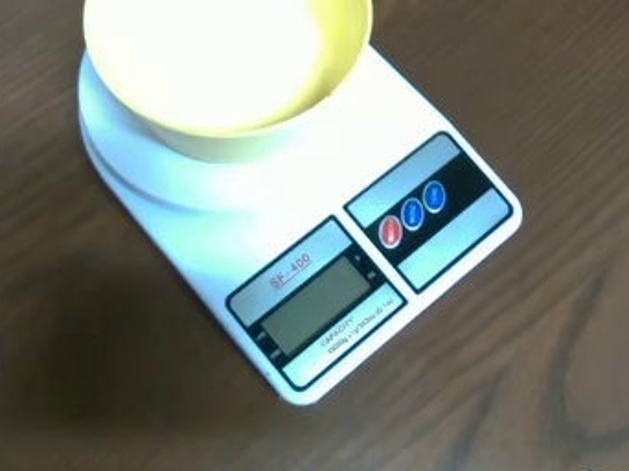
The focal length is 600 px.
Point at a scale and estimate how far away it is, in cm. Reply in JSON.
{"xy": [317, 236], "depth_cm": 28.4}
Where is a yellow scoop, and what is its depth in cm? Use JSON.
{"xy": [223, 52], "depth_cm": 28.4}
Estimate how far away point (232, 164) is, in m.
0.28
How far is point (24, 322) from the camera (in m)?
0.29
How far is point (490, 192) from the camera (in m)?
0.29
